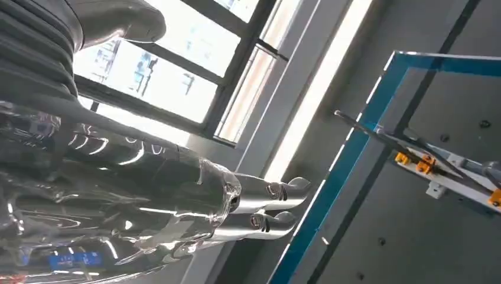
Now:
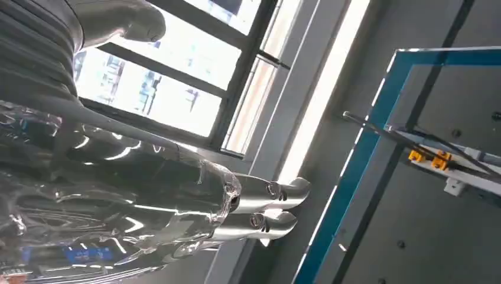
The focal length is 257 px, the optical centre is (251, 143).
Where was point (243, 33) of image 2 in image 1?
[243, 20]
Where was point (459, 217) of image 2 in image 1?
[438, 219]
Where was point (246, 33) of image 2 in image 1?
[246, 20]
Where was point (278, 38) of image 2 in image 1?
[279, 28]
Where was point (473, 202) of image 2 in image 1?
[452, 205]
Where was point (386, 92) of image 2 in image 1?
[380, 93]
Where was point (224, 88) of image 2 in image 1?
[221, 75]
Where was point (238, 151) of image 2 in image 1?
[231, 139]
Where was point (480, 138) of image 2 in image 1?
[465, 144]
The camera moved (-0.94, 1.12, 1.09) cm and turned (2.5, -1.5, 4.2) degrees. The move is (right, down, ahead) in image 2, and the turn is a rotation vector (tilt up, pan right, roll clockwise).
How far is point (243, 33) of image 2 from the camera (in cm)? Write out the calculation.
In image 1: (243, 20)
Lens distortion: small
Without the rotation = (243, 20) rotated by (-2.5, 1.5, -4.2) degrees = (241, 34)
Shift in x = 241 − 243 = -2 px, too small to triangulate
Estimated depth ≈ 285.9 cm
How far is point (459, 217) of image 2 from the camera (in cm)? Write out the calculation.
In image 1: (438, 219)
Lens distortion: small
Without the rotation = (438, 219) rotated by (-2.5, 1.5, -4.2) degrees = (457, 218)
Shift in x = 457 − 459 = -2 px, too small to triangulate
Estimated depth ≈ 184.7 cm
